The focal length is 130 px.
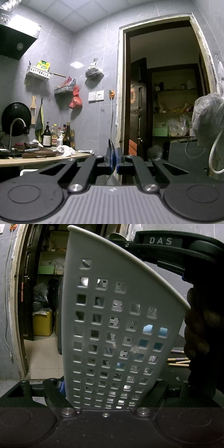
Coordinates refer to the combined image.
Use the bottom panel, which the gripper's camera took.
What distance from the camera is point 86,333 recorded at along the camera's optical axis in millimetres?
78

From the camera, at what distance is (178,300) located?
2.53 inches

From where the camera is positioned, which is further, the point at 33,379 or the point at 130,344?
the point at 33,379

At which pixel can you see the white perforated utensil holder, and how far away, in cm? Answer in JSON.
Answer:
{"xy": [113, 327], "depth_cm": 7.6}

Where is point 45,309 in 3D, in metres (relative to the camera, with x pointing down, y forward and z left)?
(-0.373, 1.576, 0.911)

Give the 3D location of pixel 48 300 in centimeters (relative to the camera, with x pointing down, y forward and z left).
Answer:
(-52.6, 163.2, 89.5)

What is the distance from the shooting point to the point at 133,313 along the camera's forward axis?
2.80 inches

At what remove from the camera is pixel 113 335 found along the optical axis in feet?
0.26

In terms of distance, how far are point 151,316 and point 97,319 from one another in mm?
31

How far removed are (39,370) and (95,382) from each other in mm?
1304

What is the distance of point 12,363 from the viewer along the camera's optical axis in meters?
0.85

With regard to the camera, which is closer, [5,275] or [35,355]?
[5,275]

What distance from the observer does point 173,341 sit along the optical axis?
0.07 metres

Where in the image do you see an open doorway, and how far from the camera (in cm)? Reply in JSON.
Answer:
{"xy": [42, 301], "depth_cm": 153.4}

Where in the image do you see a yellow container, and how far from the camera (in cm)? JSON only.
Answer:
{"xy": [42, 325], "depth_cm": 160.3}

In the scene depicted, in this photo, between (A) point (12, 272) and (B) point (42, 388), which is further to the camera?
(A) point (12, 272)

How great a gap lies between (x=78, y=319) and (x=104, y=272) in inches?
1.25

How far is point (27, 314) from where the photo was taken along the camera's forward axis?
1375 millimetres

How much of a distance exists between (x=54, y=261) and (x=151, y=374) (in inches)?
86.30

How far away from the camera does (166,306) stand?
0.218 ft
